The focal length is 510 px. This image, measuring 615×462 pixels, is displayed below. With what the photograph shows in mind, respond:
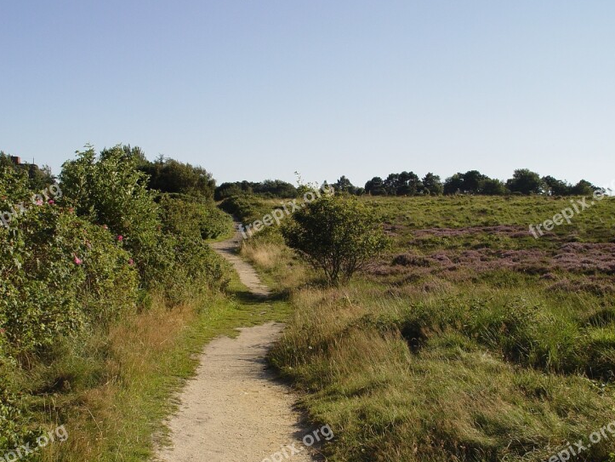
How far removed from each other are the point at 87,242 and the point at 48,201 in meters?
0.84

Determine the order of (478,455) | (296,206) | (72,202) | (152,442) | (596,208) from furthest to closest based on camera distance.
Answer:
1. (596,208)
2. (296,206)
3. (72,202)
4. (152,442)
5. (478,455)

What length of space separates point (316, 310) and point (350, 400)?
5.27 m

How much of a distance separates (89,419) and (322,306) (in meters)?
7.26

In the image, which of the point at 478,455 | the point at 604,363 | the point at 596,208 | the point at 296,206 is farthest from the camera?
the point at 596,208

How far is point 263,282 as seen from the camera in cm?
2069

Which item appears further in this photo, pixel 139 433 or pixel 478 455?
pixel 139 433

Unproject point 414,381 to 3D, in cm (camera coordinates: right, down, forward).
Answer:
(142, 200, 674)

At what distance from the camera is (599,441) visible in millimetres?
4406

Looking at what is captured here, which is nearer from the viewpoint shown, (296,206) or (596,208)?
(296,206)

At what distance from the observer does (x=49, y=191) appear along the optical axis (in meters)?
9.59

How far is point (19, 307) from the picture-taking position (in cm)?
594

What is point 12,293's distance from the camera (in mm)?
4943

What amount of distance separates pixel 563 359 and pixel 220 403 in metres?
4.78

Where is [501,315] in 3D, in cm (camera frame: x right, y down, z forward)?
(325, 141, 852)

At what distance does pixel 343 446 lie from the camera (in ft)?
18.1

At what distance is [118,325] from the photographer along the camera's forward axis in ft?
28.6

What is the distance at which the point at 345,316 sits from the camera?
34.5 feet

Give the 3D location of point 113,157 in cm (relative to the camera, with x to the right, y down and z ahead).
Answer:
(-434, -163, 1144)

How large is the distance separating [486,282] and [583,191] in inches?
2211

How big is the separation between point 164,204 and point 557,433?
15.9 meters

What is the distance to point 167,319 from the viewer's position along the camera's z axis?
10.4 m
